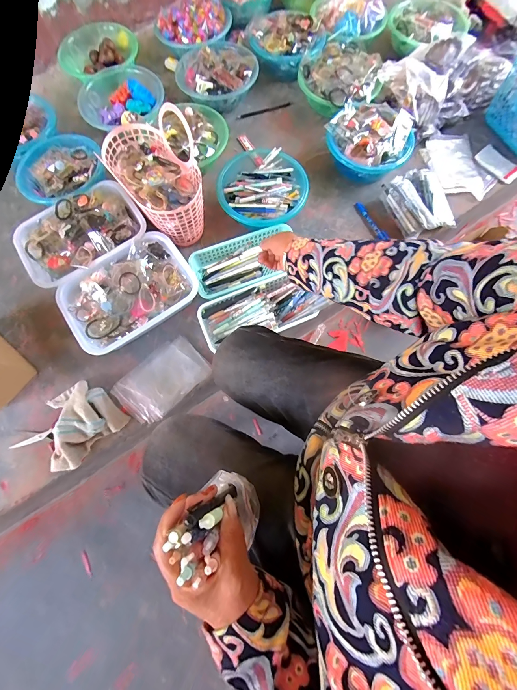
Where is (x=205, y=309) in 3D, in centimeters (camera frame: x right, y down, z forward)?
(-12.2, -8.2, 67.8)

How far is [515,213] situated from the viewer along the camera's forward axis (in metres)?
1.022

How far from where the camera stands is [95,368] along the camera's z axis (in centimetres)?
68.8

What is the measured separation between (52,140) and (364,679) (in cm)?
116.8

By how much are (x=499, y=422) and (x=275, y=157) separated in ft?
2.676

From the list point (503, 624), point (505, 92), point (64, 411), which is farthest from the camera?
point (505, 92)

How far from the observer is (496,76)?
2.809 ft

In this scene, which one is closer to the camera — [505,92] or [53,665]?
[53,665]

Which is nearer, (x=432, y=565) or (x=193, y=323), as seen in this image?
(x=432, y=565)

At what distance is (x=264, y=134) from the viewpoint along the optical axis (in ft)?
2.951

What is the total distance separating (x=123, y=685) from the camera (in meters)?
0.657

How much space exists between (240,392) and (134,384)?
315 mm

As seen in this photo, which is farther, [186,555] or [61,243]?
[61,243]

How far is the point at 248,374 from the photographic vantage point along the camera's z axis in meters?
0.438

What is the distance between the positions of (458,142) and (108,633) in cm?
159.5

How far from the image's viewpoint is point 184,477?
0.371 m

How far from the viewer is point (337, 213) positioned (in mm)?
792

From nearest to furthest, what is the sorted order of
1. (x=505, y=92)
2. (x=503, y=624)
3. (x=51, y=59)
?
(x=503, y=624) < (x=505, y=92) < (x=51, y=59)

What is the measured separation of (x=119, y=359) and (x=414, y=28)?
4.404 feet

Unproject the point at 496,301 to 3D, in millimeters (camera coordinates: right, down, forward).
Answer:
(185, -34, 227)

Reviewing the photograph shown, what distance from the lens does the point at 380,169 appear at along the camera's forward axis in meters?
0.766

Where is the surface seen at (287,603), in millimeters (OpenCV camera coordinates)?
(26, 235, 266)

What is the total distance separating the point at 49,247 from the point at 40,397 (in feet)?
1.151
